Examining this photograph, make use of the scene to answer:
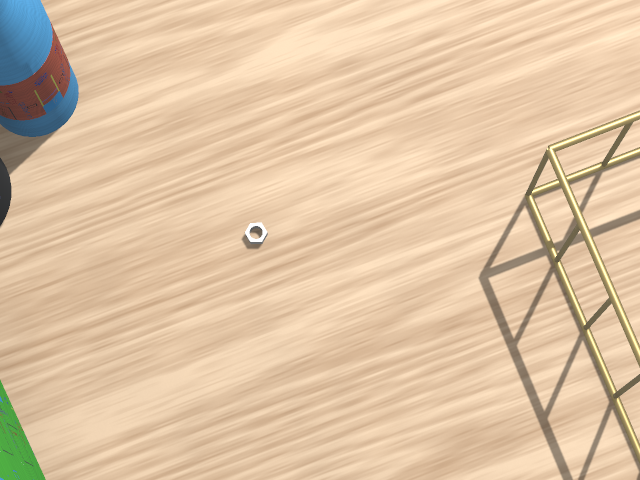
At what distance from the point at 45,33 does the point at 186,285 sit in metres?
0.200

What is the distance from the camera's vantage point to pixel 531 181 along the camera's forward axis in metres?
1.117

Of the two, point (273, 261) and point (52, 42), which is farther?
point (273, 261)

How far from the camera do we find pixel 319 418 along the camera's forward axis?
1123mm

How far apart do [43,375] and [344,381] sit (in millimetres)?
193

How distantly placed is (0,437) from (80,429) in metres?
0.129

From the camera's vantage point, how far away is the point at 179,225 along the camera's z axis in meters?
1.150

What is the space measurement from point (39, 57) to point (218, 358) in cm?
22.9

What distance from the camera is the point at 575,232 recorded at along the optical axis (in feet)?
3.446

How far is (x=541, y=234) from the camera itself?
114.4cm

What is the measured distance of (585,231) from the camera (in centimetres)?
102.7

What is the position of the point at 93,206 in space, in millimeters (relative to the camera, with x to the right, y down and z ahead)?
(-148, -22, 1153)

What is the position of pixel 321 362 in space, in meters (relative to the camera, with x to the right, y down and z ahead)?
(0.001, 0.079, 1.131)

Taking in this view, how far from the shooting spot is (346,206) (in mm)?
1152

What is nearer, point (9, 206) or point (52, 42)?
point (52, 42)

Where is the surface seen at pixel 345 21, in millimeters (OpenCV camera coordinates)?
(17, -146, 1179)

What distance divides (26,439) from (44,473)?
0.024m

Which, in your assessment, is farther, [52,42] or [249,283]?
[249,283]

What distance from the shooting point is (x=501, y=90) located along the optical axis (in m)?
1.169

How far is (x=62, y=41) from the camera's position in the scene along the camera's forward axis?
117.7 centimetres

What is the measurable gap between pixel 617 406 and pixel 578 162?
0.163 meters
